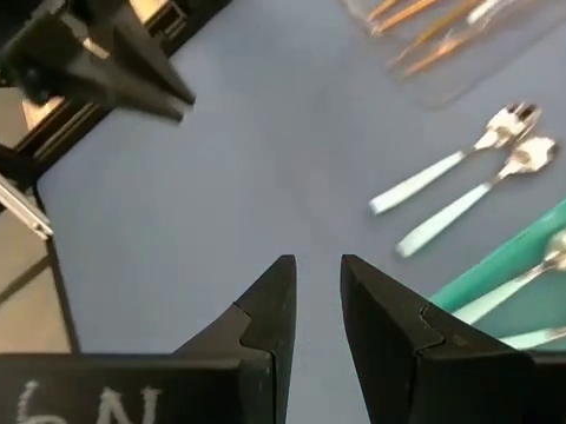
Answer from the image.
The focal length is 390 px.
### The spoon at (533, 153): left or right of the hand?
Right.

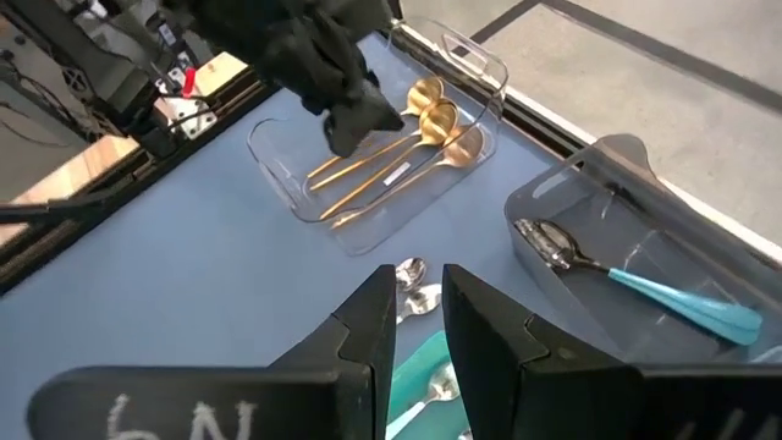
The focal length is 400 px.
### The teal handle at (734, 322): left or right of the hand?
Right.

